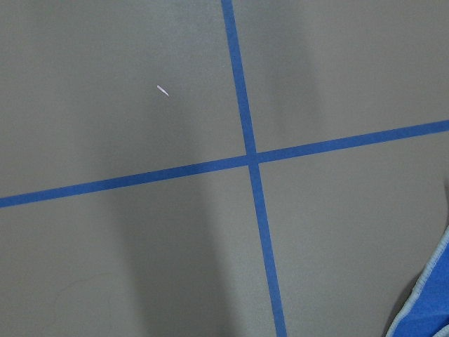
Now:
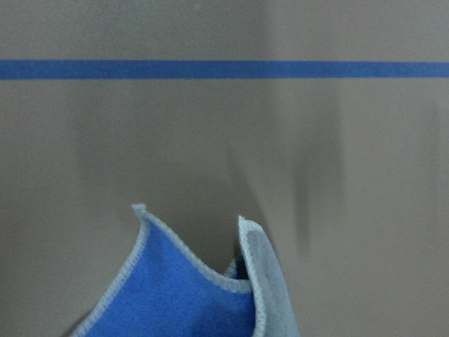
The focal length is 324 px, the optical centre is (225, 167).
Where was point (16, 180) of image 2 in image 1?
[374, 198]
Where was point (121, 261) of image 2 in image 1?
[435, 241]
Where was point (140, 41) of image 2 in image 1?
[438, 109]
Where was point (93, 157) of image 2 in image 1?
[415, 181]
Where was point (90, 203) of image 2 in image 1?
[415, 208]
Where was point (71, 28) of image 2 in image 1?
[398, 110]
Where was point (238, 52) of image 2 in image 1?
out of view
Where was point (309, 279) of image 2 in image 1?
out of view
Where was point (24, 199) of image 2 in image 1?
[379, 208]
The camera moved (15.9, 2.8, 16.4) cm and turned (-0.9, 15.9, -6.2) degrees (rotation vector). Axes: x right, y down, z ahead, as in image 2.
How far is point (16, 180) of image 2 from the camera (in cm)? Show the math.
Match in image 1: (374, 198)
Lens distortion: small
With the camera's turn undone = (374, 198) rotated by (0.9, -15.9, 6.2) degrees = (272, 201)
Parallax in x = 272 - 16 = 256 px
Pixels from centre = 272 - 225 = 47 px
Depth = (focal length * move right - pixels from centre * move ahead) / parallax = (324 * 15.9 - 47 * 16.4) / 256 = (5151.6 - 770.8) / 256 = 4380.8 / 256 = 17.1 cm
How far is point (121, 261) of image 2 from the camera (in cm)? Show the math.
Match in image 1: (435, 241)
Lens distortion: small
With the camera's turn undone = (435, 241) rotated by (0.9, -15.9, 6.2) degrees = (317, 242)
Parallax in x = 317 - 121 = 196 px
Pixels from centre = 317 - 225 = 92 px
Depth = (focal length * move right - pixels from centre * move ahead) / parallax = (324 * 15.9 - 92 * 16.4) / 196 = (5151.6 - 1508.8) / 196 = 3642.8 / 196 = 18.6 cm
